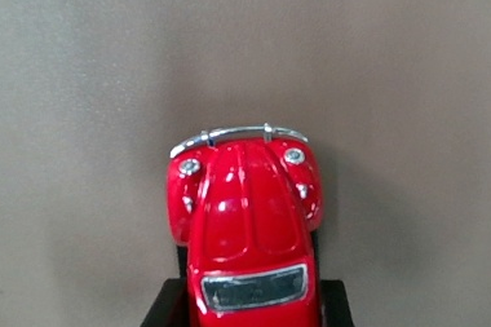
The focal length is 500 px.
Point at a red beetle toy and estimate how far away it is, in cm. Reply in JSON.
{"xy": [244, 182], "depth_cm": 13.2}
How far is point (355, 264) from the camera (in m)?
0.17
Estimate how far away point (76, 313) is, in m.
0.16
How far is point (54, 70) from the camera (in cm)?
14.8
